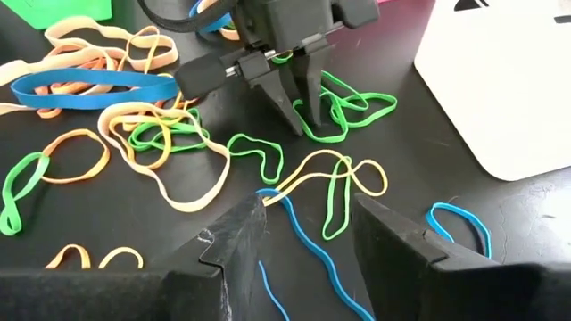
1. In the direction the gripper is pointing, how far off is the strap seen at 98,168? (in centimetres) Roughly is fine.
15 centimetres
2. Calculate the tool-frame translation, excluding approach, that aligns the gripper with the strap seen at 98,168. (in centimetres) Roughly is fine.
left by 18 centimetres / down by 5 centimetres
